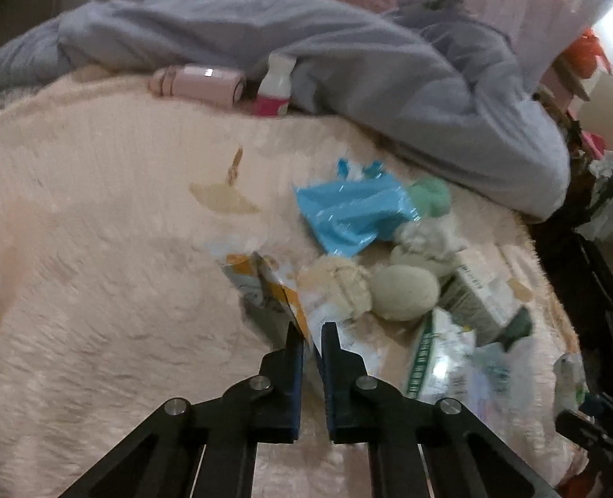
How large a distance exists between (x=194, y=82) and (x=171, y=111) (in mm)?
62

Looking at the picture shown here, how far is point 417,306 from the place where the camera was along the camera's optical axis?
7.57 inches

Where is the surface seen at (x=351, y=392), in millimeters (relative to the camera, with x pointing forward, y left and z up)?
(79, -15, -46)

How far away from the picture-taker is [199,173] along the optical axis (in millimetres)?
270

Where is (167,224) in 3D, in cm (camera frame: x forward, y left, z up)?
(21.9, 12.2, 2.3)

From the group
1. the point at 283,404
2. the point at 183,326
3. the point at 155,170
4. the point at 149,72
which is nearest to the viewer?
the point at 283,404

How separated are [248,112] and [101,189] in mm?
246

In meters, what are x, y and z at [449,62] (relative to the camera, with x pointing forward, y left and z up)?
(0.347, -0.246, 0.333)

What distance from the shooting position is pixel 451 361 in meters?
0.162

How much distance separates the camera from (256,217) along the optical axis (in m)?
0.258

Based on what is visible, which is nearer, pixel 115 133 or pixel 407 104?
pixel 115 133

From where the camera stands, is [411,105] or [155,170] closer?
[155,170]

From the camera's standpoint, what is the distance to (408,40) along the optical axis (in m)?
0.302

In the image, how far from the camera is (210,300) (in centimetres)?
18.8

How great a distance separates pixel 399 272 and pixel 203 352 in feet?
0.509

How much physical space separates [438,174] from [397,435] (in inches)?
16.11

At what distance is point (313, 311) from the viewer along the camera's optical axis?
0.171 m

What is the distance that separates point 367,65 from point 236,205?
26.5 centimetres

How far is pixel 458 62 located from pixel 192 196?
467 mm

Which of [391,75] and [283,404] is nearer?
[283,404]

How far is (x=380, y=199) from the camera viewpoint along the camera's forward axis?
0.836 feet

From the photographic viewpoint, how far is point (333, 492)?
0.116m

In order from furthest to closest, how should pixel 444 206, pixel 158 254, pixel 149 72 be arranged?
1. pixel 149 72
2. pixel 444 206
3. pixel 158 254
